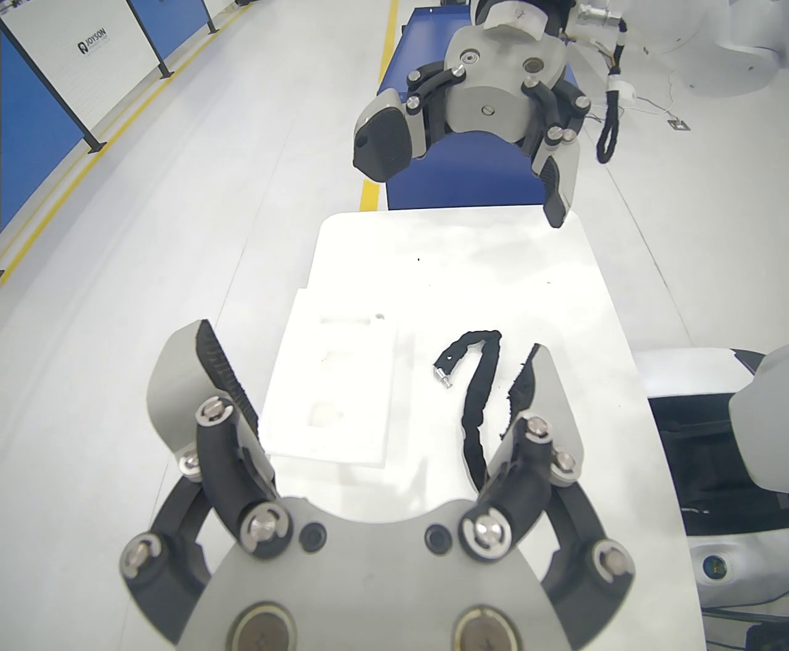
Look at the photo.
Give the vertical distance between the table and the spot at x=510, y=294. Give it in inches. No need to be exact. It's 0 in up.
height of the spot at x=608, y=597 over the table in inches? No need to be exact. Its height is 16 in.
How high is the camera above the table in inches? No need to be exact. It's 19 in up.
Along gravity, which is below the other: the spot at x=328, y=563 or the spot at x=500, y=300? The spot at x=500, y=300 is lower.
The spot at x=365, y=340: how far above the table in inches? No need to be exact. Its height is 1 in.
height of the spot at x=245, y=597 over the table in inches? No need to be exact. It's 17 in up.
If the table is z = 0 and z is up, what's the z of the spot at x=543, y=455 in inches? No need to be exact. It's 16 in up.
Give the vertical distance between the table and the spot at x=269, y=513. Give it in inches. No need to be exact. Its height is 16 in.
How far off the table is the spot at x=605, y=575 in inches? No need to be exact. It's 16 in up.
